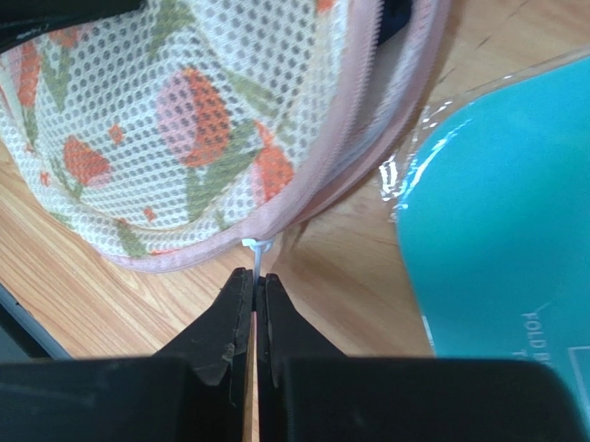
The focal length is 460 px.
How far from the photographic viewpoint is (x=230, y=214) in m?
0.139

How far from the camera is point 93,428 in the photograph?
30 millimetres

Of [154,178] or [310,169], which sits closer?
[310,169]

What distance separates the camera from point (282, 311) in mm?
106

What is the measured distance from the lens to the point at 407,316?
0.139 m

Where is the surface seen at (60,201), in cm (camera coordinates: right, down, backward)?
(-8.8, -0.7, -16.6)

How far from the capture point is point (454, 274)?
0.129 metres

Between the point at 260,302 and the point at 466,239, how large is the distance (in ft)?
0.187

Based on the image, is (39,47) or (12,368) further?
(39,47)

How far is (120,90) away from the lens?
135 millimetres

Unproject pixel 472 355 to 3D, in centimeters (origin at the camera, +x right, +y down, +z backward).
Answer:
(4.9, 3.8, -13.1)

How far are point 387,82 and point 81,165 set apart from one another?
0.104m

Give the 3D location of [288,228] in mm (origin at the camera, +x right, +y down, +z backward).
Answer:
(-2, 3, -152)

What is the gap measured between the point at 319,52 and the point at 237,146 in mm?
35

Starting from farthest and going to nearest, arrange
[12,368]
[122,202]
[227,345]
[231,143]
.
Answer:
[122,202] → [231,143] → [227,345] → [12,368]

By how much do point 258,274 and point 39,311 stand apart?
16.4 cm

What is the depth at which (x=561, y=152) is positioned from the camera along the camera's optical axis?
11.1 centimetres

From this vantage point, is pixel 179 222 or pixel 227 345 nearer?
pixel 227 345

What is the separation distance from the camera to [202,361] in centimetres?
7.8

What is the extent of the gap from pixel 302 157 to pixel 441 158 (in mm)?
36

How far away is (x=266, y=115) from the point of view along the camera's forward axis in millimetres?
125

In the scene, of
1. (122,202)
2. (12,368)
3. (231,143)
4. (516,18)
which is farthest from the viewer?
(122,202)

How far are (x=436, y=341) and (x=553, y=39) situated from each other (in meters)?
0.082
